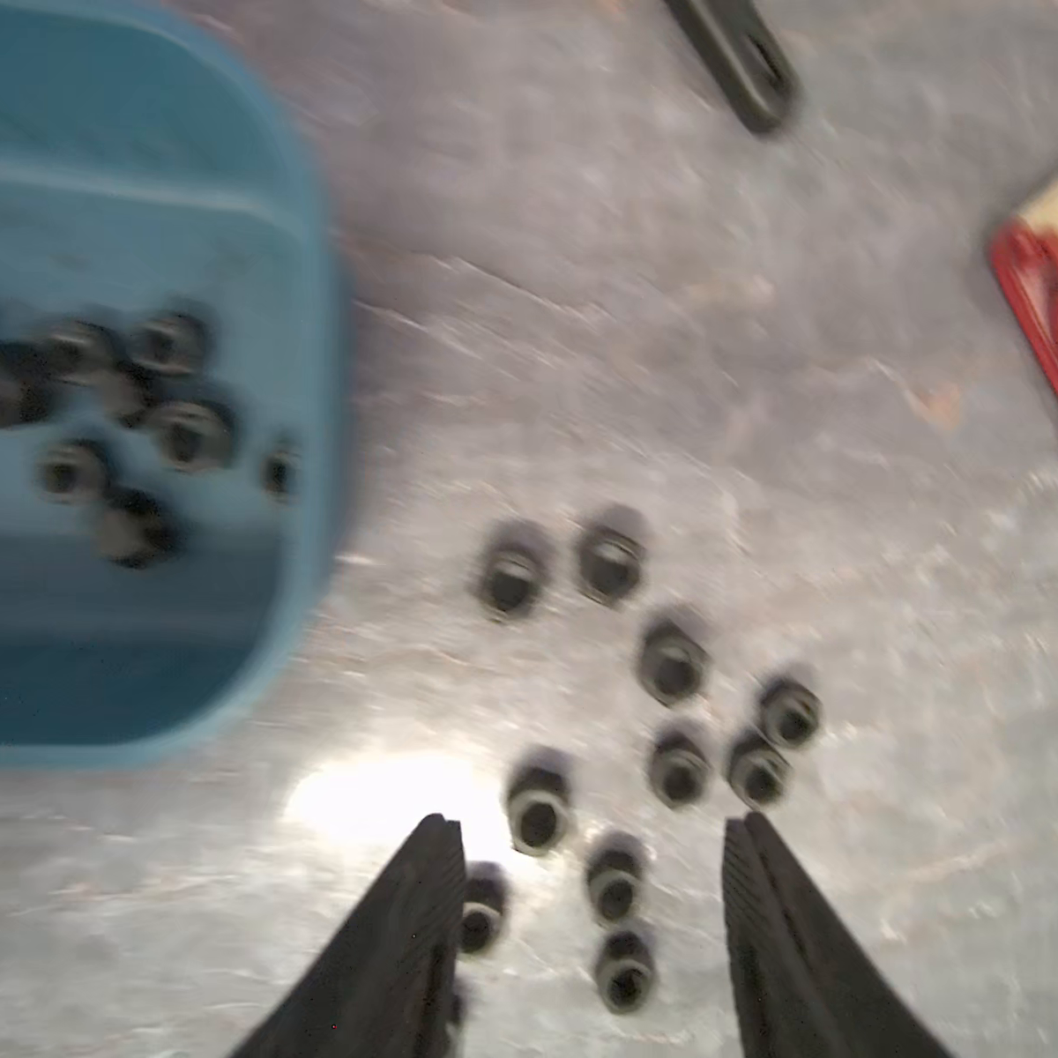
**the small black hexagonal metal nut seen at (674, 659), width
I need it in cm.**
approximately 2.6 cm

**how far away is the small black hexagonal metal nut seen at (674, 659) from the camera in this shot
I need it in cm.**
approximately 21.5 cm

